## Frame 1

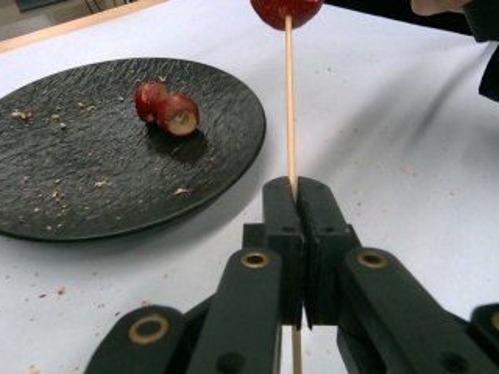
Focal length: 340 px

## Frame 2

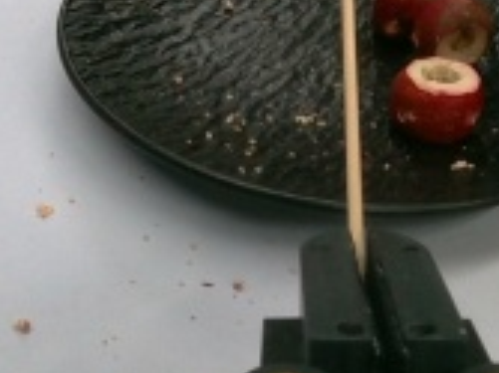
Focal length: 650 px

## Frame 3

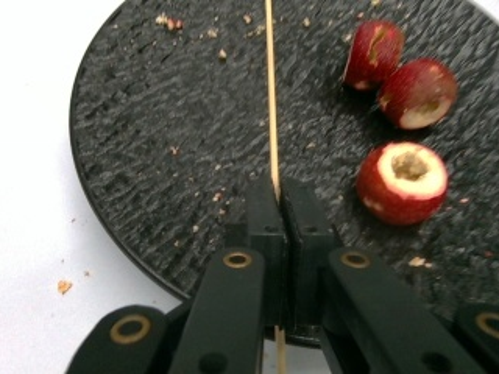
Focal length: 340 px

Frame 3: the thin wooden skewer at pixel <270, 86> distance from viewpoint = 6.3in
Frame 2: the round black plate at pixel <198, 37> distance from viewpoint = 10.3in
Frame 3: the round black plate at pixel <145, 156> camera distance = 5.2in
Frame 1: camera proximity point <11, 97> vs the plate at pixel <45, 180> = the plate at pixel <45, 180>
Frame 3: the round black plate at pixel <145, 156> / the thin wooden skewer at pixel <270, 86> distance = 2.7in
